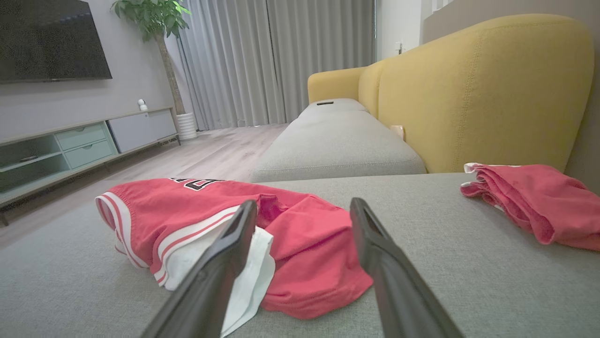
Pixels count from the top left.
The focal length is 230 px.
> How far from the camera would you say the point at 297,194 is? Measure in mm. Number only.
294
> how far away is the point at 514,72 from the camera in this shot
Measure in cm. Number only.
48.6
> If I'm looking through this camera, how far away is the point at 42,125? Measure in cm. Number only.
185.0
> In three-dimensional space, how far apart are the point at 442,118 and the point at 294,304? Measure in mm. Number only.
647
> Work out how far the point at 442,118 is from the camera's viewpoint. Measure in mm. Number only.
623
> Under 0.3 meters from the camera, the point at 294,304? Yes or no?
Yes
